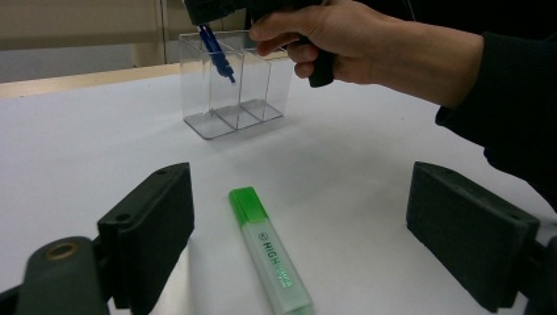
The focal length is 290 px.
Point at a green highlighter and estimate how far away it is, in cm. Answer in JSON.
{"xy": [269, 256], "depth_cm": 20.5}
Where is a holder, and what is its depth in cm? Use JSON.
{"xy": [256, 79], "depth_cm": 32.8}
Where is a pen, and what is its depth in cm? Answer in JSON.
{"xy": [217, 53], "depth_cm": 27.4}
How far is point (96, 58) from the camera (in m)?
2.03
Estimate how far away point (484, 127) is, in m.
0.22
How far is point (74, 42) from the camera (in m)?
1.43
